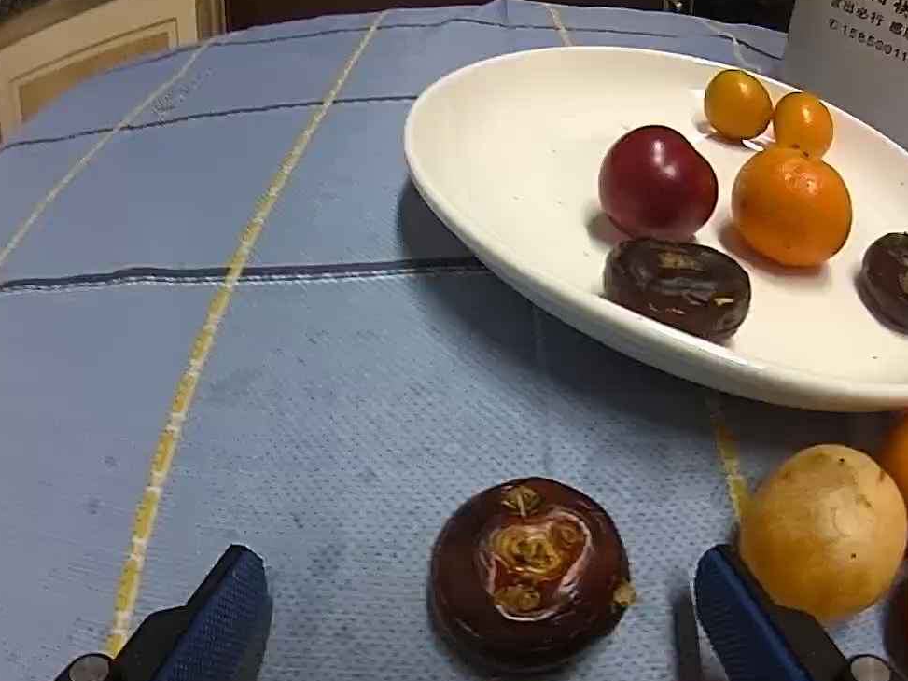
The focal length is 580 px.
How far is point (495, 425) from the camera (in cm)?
15.5
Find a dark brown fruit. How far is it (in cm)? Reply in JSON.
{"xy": [691, 287], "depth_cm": 14.0}
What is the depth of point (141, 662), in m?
0.07
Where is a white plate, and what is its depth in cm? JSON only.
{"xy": [504, 144], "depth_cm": 23.2}
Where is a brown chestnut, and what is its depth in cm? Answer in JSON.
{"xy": [530, 577], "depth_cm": 10.6}
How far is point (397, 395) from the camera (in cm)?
16.1
